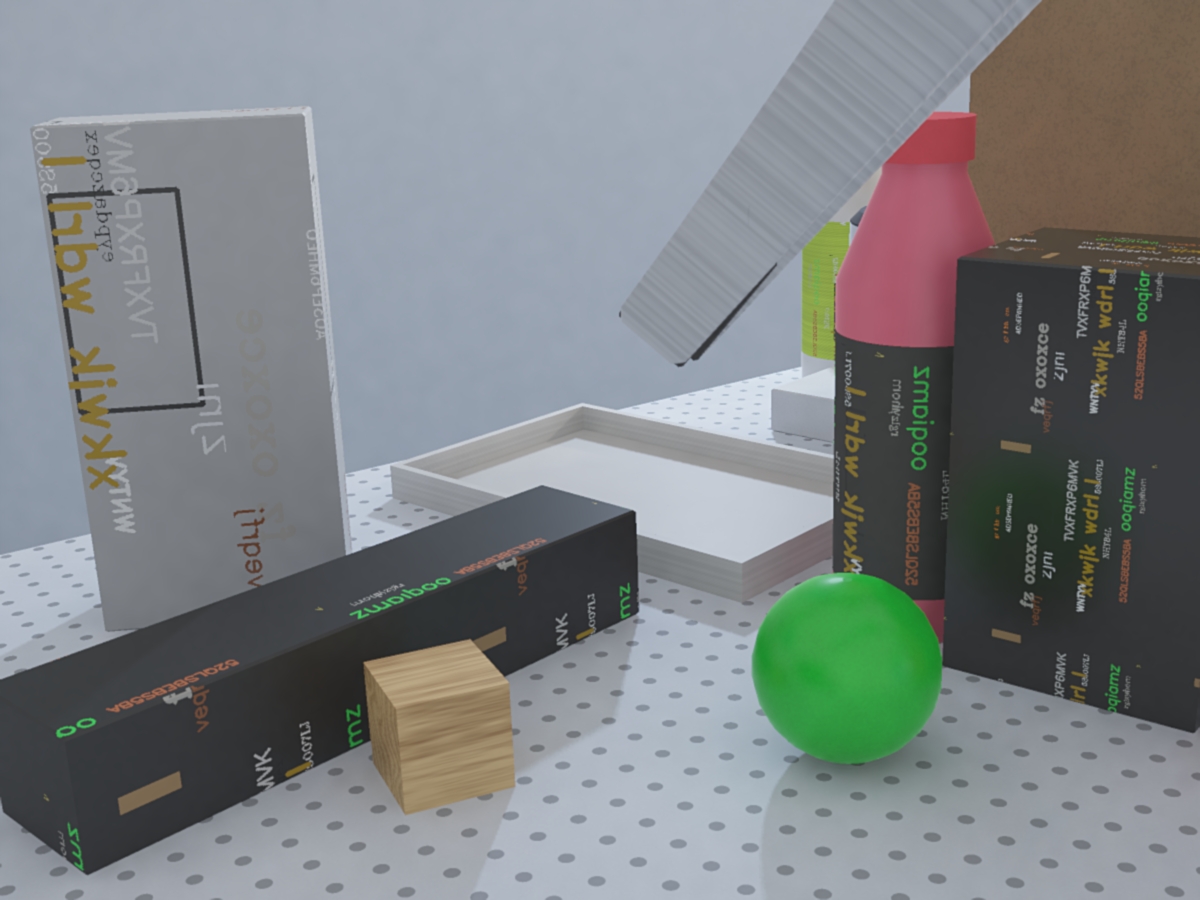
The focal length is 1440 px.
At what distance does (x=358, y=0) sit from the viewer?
8.835 feet

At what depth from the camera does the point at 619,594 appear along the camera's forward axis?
1.588ft

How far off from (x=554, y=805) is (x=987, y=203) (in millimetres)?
283

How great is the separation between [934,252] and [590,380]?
8.214 ft

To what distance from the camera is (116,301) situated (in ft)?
1.522

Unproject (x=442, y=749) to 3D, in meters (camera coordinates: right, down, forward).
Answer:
(-0.041, 0.078, 0.375)

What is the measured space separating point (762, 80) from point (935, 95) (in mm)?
2611

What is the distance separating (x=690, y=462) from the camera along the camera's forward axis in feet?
2.114

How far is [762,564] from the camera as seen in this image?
0.505 m

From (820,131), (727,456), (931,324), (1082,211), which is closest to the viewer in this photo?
(820,131)

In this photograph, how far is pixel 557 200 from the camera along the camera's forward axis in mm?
2821

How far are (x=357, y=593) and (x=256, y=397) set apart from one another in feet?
0.305

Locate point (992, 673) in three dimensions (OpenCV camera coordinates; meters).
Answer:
(0.118, 0.067, 0.436)

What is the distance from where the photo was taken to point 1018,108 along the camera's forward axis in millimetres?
509

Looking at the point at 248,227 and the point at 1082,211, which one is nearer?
the point at 248,227

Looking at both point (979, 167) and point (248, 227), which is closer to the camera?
point (248, 227)

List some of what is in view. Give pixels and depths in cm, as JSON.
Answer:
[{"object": "box", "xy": [195, 351], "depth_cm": 47.2}]

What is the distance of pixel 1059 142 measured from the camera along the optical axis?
0.499m
